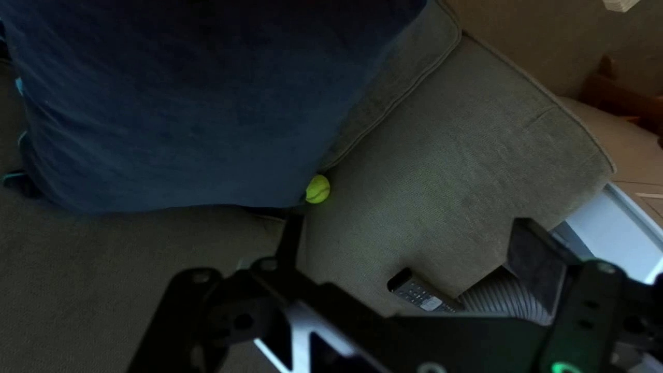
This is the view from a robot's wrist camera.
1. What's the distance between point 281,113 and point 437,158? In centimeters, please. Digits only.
33.2
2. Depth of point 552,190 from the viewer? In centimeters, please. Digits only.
62.6
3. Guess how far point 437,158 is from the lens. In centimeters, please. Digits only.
66.1
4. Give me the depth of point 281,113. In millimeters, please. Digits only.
434
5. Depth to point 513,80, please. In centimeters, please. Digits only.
64.2
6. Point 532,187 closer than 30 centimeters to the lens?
nope
